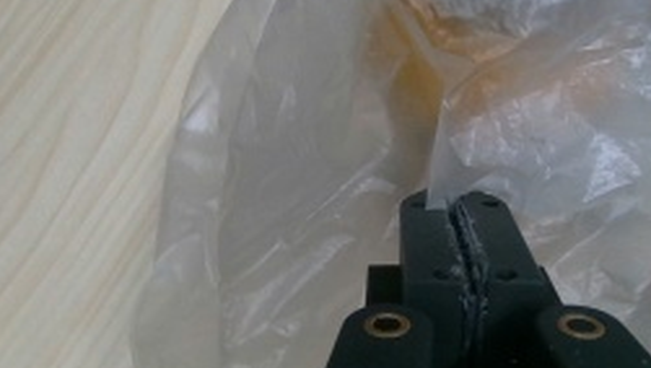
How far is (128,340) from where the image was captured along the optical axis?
0.746 feet

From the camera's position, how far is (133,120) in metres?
0.260

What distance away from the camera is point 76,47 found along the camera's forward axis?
27.7cm

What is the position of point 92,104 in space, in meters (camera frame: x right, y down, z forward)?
(-0.102, -0.035, 0.265)

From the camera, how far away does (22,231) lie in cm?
24.8

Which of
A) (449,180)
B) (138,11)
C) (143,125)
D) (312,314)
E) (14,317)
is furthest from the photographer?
(138,11)

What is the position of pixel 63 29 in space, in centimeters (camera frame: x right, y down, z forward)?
(-12.0, -7.2, 28.1)

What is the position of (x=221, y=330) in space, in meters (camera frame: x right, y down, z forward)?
(-0.038, 0.055, 0.216)

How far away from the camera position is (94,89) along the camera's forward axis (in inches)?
10.55

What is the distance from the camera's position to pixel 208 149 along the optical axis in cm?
24.3

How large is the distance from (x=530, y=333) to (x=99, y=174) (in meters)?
0.219

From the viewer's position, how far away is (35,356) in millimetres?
229

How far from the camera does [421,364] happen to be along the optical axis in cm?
6.4

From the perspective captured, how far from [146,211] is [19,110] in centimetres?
7.8

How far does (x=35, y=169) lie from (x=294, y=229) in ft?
0.413

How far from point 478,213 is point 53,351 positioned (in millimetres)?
190

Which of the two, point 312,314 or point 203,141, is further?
point 203,141

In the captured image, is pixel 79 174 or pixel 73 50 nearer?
pixel 79 174

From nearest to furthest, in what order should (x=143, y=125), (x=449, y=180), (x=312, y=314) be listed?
(x=449, y=180), (x=312, y=314), (x=143, y=125)

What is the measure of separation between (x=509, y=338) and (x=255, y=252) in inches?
5.61

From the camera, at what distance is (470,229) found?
0.331 feet

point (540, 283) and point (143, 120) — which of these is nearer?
point (540, 283)

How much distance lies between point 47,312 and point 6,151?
7.5 centimetres
